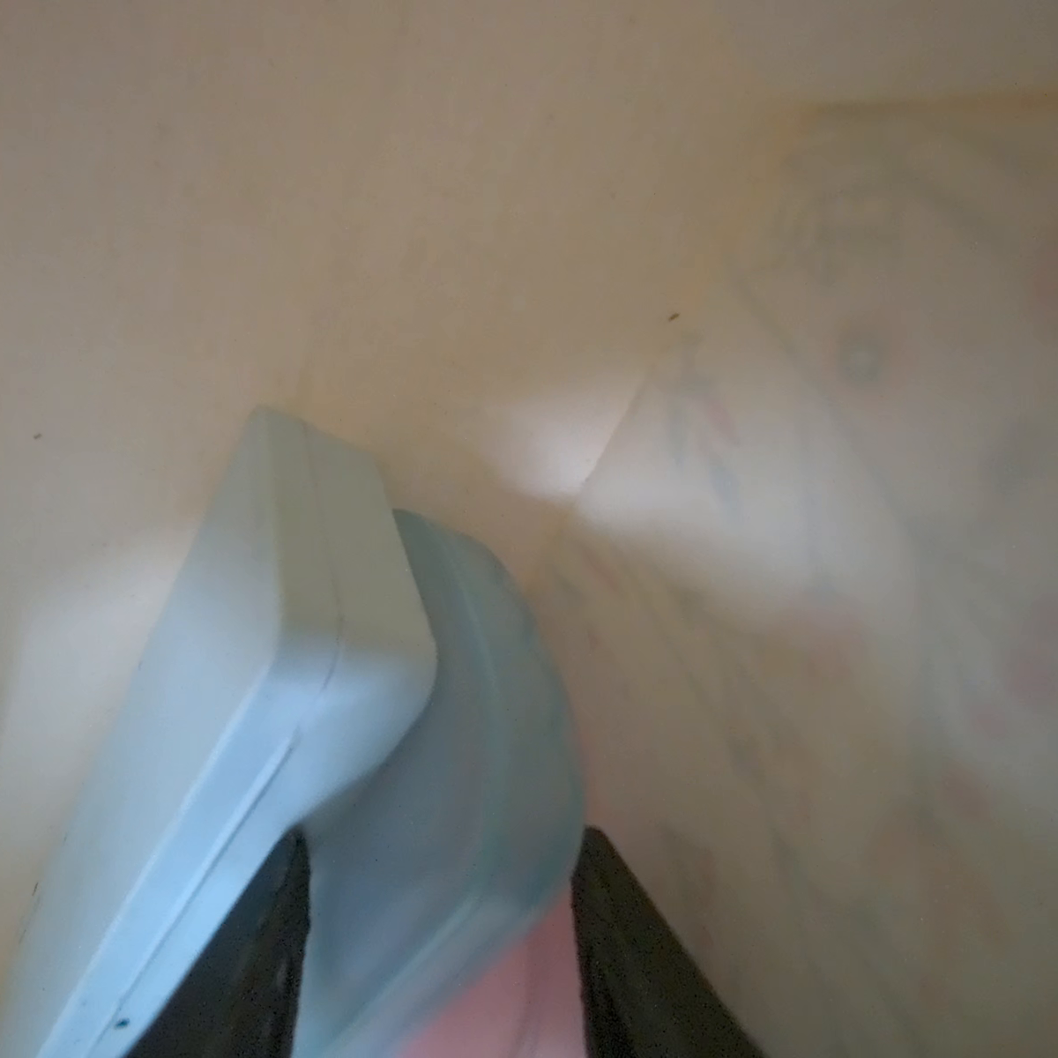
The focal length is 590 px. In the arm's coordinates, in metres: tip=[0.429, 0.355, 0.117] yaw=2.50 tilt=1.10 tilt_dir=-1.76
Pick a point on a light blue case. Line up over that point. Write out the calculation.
Light blue case: at (251, 732)
Where the gripper would land: (446, 865)
Gap right in the picture ≈ -0.006 m
Gap up in the picture ≈ 0.016 m
Picture right, in the arm's axes = (cos(yaw), sin(yaw)) = (cos(2.50), sin(2.50)) = (-0.801, 0.598)
Picture up, in the arm's axes = (-sin(yaw), cos(yaw)) = (-0.598, -0.801)
Move = gap right * picture right + gap up * picture up = -0.006 * (-0.801, 0.598) + 0.016 * (-0.598, -0.801) = (-0.005, -0.016) m
Goal = tip + move = (0.429, 0.355) + (-0.005, -0.016) = (0.424, 0.339) m
Length of the move = sqrt((-0.005)^2 + (-0.016)^2) = 0.017 m
Lined up to begin with (within 0.02 m)? 0.017 < 0.02, so yes
